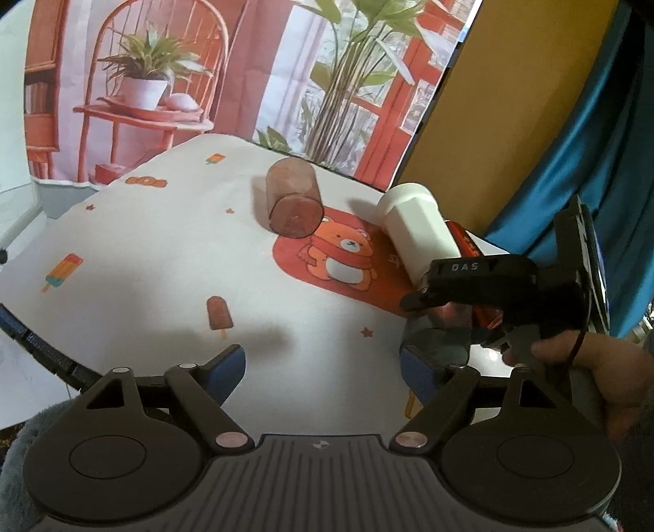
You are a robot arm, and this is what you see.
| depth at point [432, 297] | 24.4cm |
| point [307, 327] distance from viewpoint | 27.6cm |
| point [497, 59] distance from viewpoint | 46.7cm |
